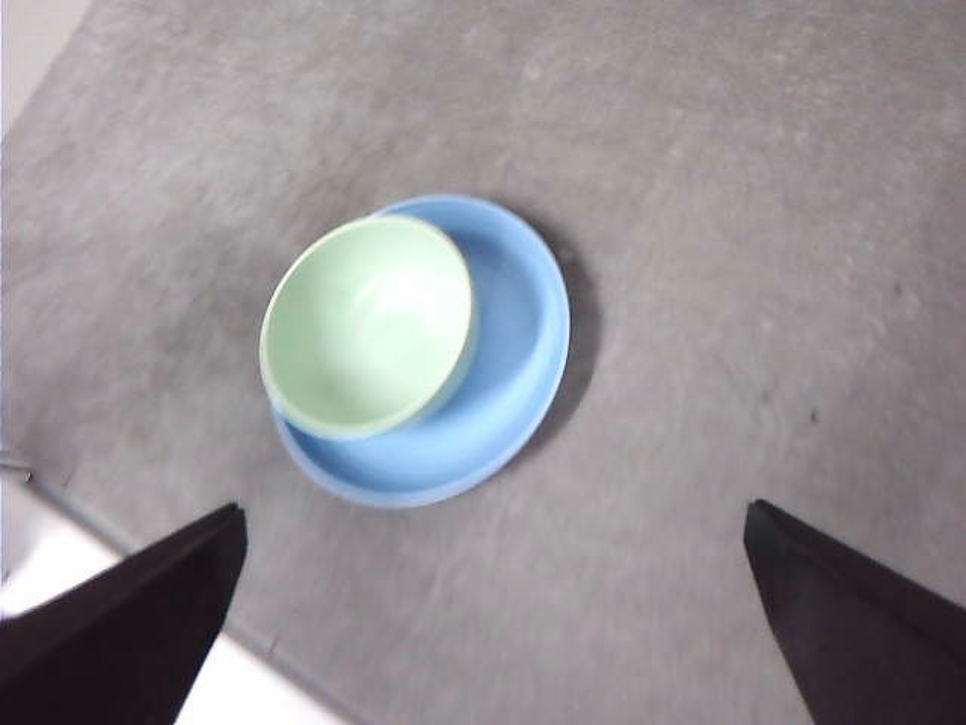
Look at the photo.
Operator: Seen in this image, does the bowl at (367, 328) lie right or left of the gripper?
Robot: left
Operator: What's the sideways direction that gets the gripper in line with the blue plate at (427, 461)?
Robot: left
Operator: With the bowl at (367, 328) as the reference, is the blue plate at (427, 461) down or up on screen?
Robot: down
